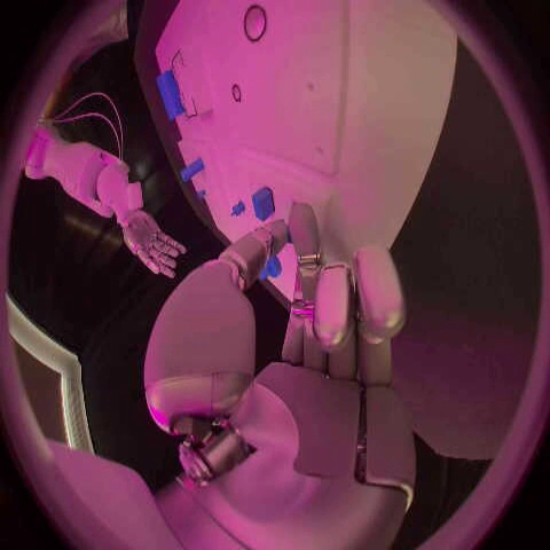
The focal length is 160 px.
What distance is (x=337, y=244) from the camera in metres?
0.123

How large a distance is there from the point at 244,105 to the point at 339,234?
0.377ft

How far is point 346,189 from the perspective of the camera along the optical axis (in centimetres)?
8.9

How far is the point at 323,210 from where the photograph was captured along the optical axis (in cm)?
11.2

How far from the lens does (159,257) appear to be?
1.048 feet

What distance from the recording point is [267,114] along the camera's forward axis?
0.090m

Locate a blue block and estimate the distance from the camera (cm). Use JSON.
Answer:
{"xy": [265, 203], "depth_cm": 13.8}

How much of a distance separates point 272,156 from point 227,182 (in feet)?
0.357

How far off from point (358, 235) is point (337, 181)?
0.035m

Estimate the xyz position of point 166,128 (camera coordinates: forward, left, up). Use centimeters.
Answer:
(28.2, 29.2, 31.0)

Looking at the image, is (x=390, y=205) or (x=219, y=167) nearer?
(x=390, y=205)

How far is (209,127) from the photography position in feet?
0.500

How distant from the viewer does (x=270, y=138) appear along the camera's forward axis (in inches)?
4.00

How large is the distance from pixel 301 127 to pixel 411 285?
0.121m

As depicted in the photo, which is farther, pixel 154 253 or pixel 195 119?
pixel 154 253

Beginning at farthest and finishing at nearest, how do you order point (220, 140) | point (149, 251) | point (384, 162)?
point (149, 251)
point (220, 140)
point (384, 162)

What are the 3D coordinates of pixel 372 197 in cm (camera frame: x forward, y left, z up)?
(8.0, -5.9, 3.8)

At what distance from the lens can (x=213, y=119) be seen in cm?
13.8
